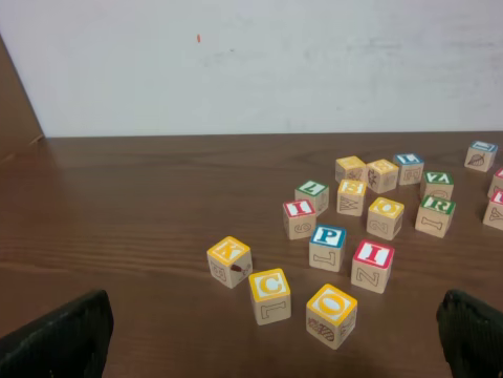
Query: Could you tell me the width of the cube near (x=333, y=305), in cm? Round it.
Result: Around 4 centimetres
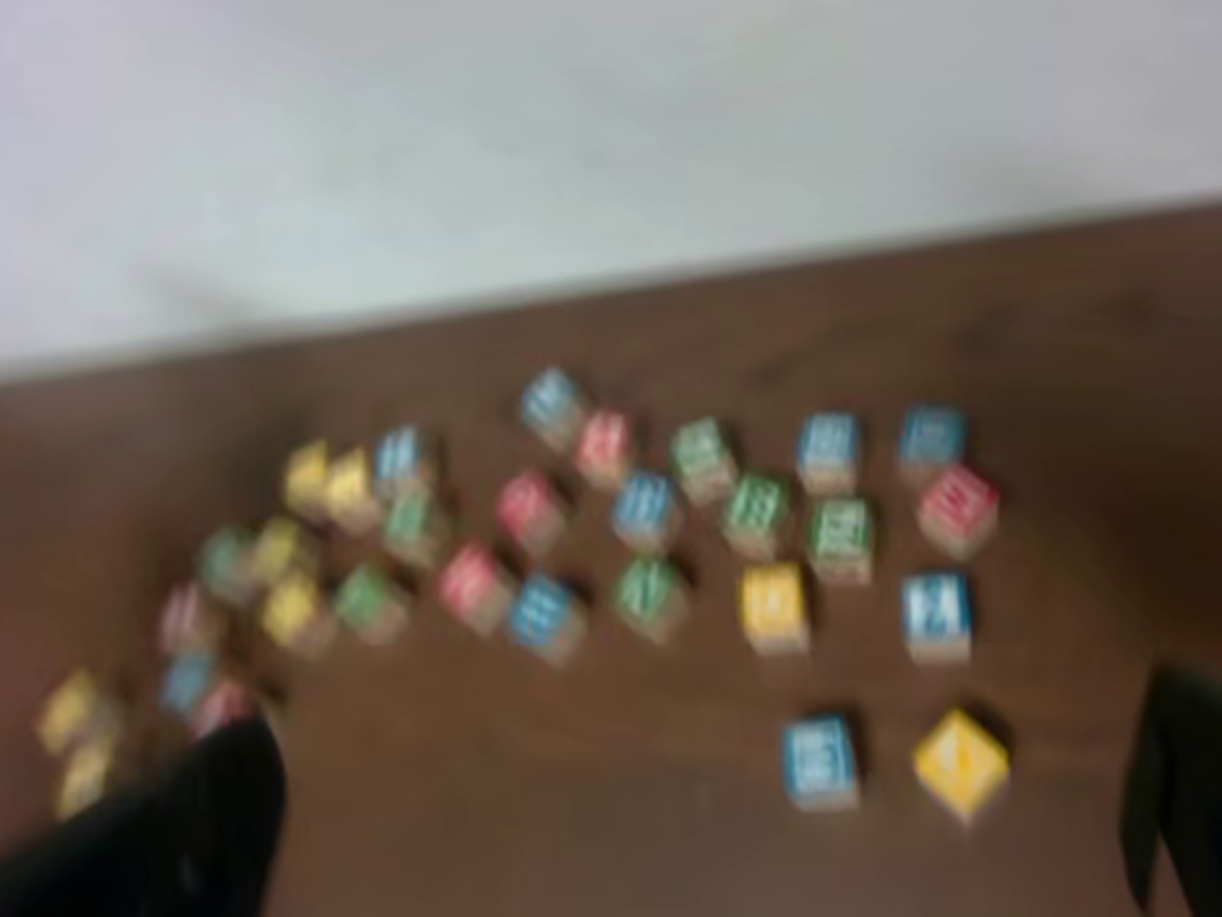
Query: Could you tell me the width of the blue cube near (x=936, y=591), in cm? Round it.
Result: Around 3 centimetres
